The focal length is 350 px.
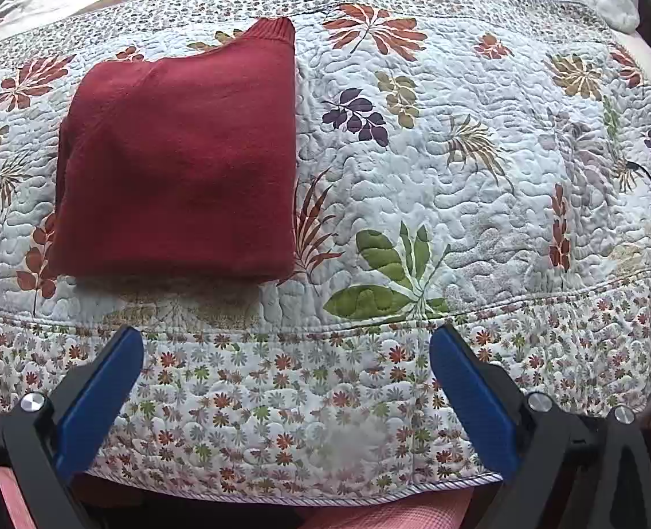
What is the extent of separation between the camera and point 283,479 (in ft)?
0.815

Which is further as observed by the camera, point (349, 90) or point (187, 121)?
point (349, 90)

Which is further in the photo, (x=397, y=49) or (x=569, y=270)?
(x=397, y=49)

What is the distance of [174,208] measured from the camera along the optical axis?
0.898 ft

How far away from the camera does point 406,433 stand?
0.257 m

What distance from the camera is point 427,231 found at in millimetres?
332

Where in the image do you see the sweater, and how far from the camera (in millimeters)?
(183,167), 277 millimeters

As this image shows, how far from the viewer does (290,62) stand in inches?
13.09

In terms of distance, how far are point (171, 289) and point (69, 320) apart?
112 mm

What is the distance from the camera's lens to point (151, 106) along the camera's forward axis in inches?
10.97

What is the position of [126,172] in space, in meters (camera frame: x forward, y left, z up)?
(0.267, 0.174, 0.079)

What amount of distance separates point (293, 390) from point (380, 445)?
0.277 feet

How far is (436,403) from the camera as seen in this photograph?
0.889 ft

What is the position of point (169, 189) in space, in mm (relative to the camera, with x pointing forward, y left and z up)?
(274, 132, 63)

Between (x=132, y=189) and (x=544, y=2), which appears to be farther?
(x=544, y=2)

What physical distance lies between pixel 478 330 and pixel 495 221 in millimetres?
107

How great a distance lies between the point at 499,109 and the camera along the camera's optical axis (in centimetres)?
37.8

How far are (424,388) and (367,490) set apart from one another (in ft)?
0.323
